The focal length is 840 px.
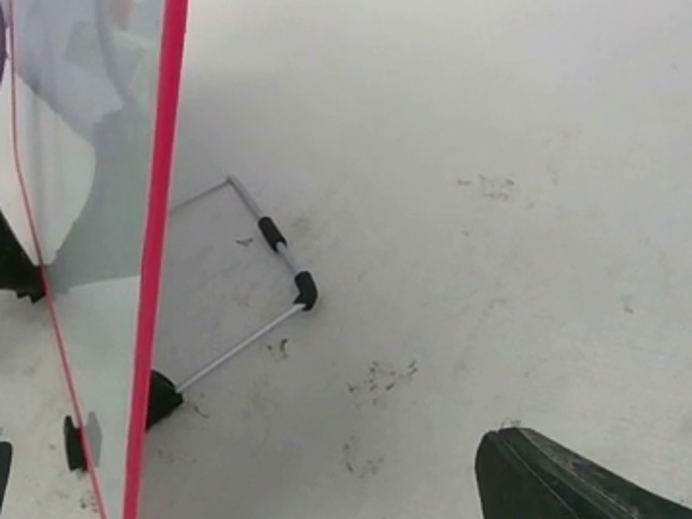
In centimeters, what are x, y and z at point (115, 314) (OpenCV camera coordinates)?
(-9.3, 2.2, 33.0)

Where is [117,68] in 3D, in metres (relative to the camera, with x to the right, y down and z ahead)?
(-0.082, -0.068, 0.300)

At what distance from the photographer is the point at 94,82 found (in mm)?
341

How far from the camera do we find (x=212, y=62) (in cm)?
70.9

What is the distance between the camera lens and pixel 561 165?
0.514 m

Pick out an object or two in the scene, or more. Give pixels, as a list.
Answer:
- thin wire stand (307,291)

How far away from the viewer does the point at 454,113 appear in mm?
573

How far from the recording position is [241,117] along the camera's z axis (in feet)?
2.117

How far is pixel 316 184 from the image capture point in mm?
567

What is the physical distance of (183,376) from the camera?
19.20 inches

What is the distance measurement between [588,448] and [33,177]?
372 millimetres

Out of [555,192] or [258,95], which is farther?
[258,95]

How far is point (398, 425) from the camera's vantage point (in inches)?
16.74

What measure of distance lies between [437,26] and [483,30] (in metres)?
0.038

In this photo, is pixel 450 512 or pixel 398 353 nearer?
pixel 450 512

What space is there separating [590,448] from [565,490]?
295mm

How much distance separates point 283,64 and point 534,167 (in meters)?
0.243

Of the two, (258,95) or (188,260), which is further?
(258,95)
